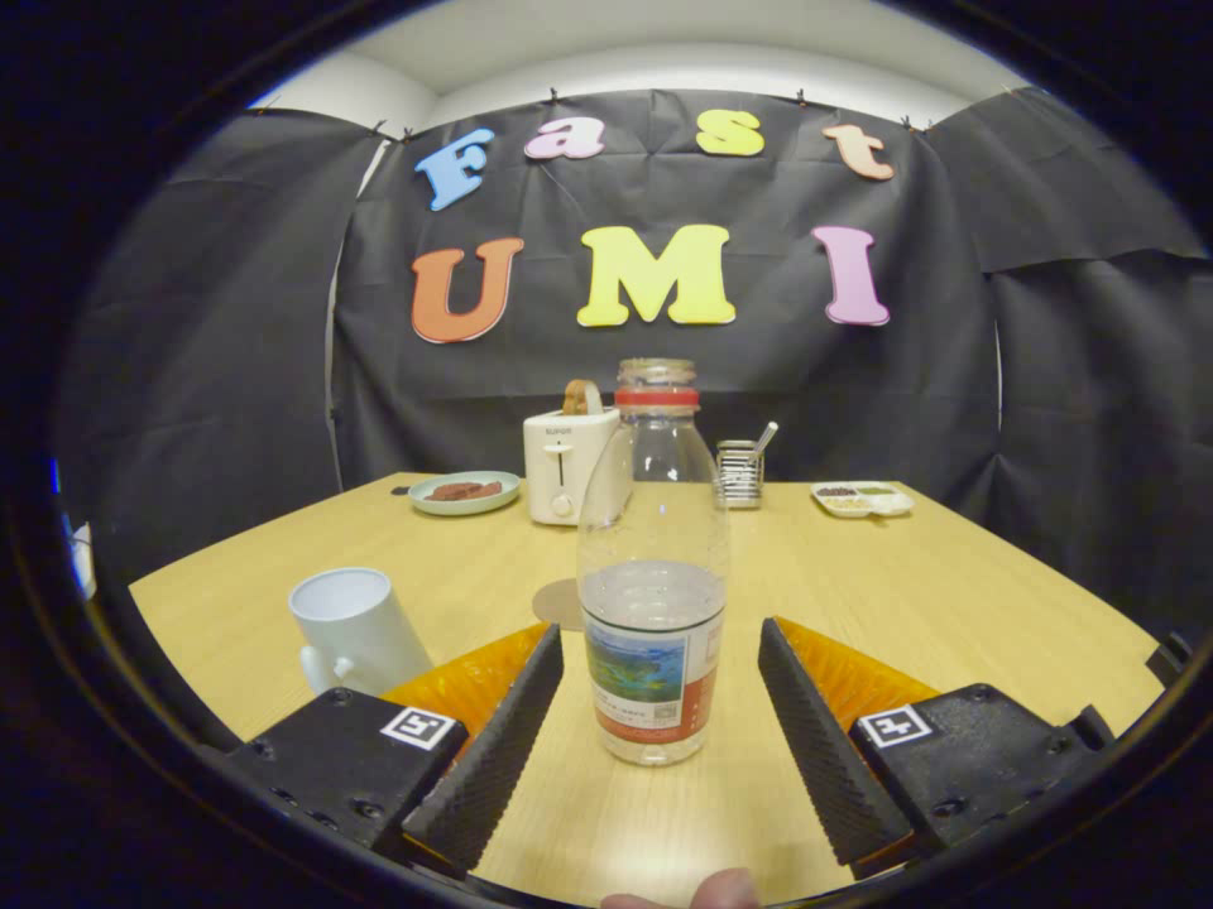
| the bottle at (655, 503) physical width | 6 centimeters |
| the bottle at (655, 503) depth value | 15 centimeters |
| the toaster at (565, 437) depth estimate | 52 centimeters |
